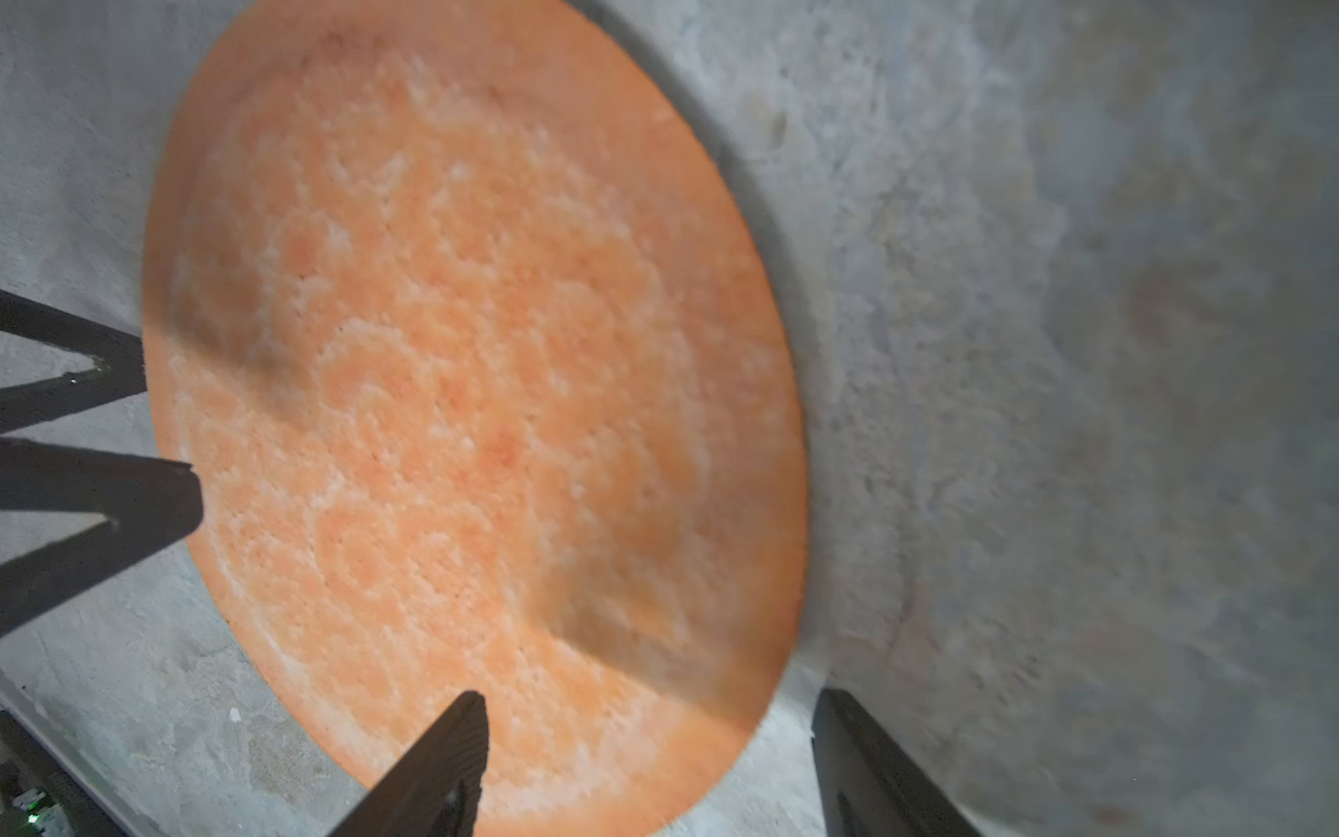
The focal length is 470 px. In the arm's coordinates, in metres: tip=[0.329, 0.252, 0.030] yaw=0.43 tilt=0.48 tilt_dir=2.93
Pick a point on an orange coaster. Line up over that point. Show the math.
Orange coaster: pixel (471, 381)
Spot straight below the gripper: (671, 675)
Error right in the picture ≈ -0.046 m
Error up in the picture ≈ 0.061 m
Picture right, in the arm's axes = (cos(yaw), sin(yaw)) = (cos(0.43), sin(0.43)) = (0.909, 0.417)
Picture up, in the arm's axes = (-sin(yaw), cos(yaw)) = (-0.417, 0.909)
Move = error right * picture right + error up * picture up = -0.046 * (0.909, 0.417) + 0.061 * (-0.417, 0.909) = (-0.067, 0.036) m
Target = tip + move = (0.329, 0.252) + (-0.067, 0.036) = (0.262, 0.288) m
Distance to move = sqrt((-0.067)^2 + 0.036^2) = 0.076 m
Already lined up (within 0.02 m)? 0.076 >= 0.02, so no
